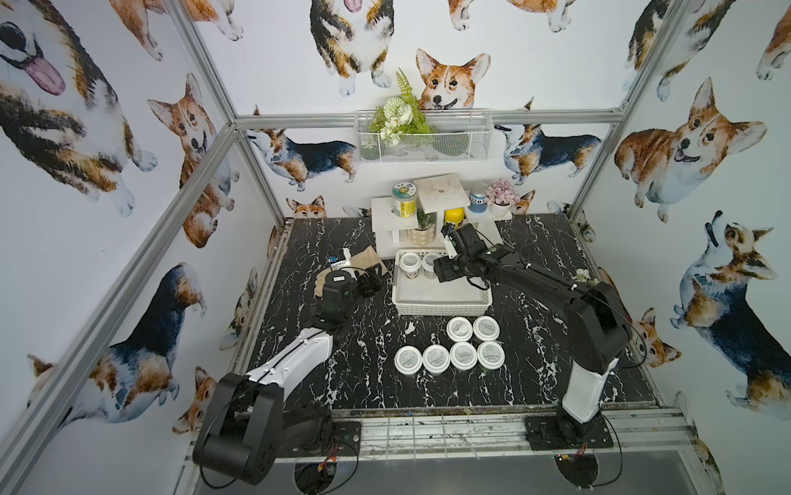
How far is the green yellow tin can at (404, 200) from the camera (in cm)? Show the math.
Physical span: about 11.4 cm
Opposite edges: (404, 182), (404, 217)
Apparent span = 217 - 182 = 35 px
Focal length: about 310 px
Depth = focal length * physical span / apparent span = 310 * 11.4 / 35 = 101.0 cm
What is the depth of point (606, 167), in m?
1.065
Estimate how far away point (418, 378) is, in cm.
84.7
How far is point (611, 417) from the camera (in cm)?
79.4
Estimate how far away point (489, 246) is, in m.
0.723
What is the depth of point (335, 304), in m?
0.656
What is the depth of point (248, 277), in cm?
104.1
